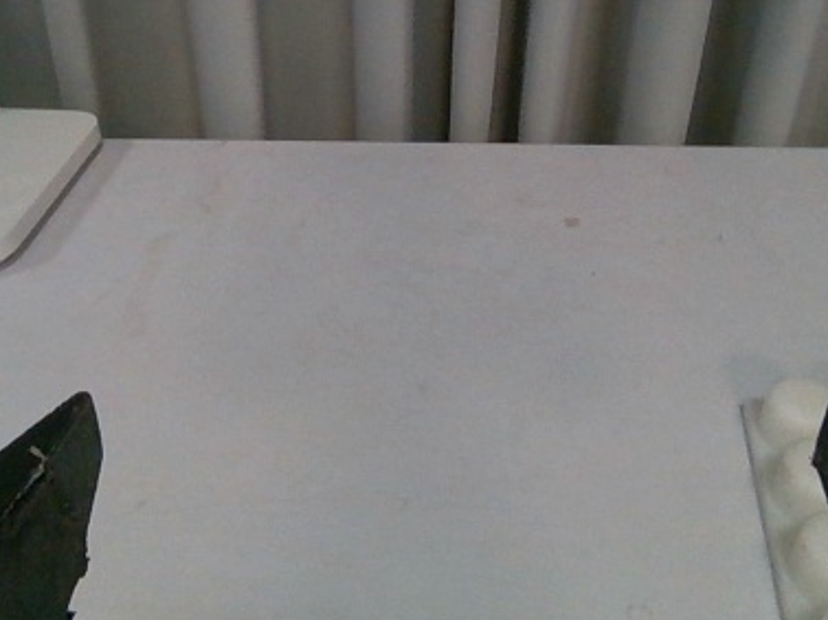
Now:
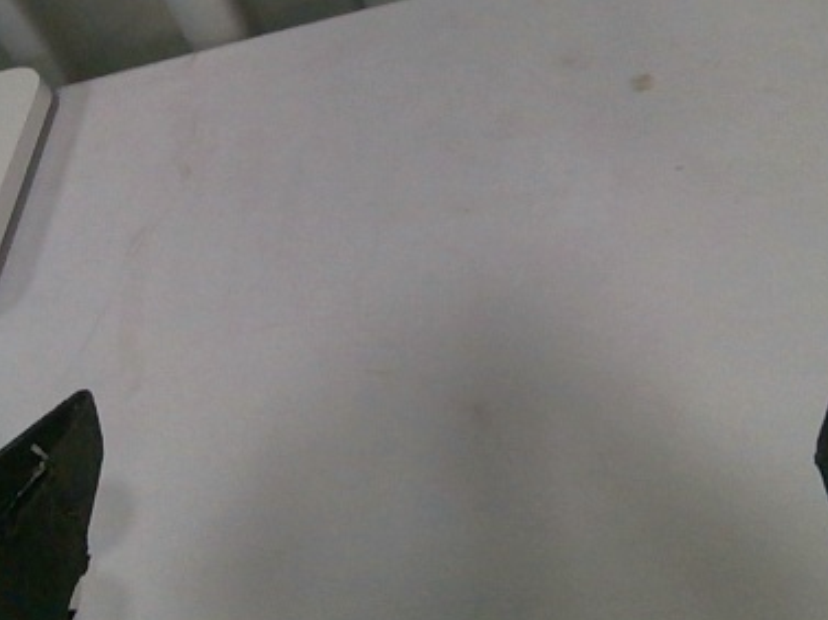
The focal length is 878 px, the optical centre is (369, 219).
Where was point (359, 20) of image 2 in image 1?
[365, 146]
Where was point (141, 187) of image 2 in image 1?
[162, 214]
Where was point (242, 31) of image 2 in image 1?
[264, 133]
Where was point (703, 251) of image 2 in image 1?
[604, 322]
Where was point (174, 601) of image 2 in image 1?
[157, 464]
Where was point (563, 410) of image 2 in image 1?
[488, 394]
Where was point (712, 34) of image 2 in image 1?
[626, 206]
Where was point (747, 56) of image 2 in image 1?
[650, 223]
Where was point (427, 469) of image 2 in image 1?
[378, 413]
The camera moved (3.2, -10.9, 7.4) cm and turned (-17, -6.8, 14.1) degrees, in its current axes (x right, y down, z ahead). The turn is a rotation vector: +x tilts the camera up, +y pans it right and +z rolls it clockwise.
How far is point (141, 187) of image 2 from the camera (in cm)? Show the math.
Match in image 1: (162, 214)
Lens distortion: small
Without the rotation = (162, 214) rotated by (17, 6.8, -14.1) degrees = (236, -10)
Shift in y = -10 - 187 = -197 px
Pixels from centre = -10 - 219 = -229 px
Depth = (focal length * move down - pixels from centre * move ahead) / shift = (878 * (-10.9) - (-229) * 7.4) / (-197) = (-9570.2 - (-1694.6)) / (-197) = -7875.6 / (-197) = 40.0 cm
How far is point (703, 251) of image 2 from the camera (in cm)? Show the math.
Match in image 1: (604, 322)
Lens distortion: small
Without the rotation = (604, 322) rotated by (17, 6.8, -14.1) degrees = (712, -18)
Shift in y = -18 - 251 = -269 px
Pixels from centre = -18 - 219 = -237 px
Depth = (focal length * move down - pixels from centre * move ahead) / shift = (878 * (-10.9) - (-237) * 7.4) / (-269) = (-9570.2 - (-1753.8)) / (-269) = -7816.4 / (-269) = 29.1 cm
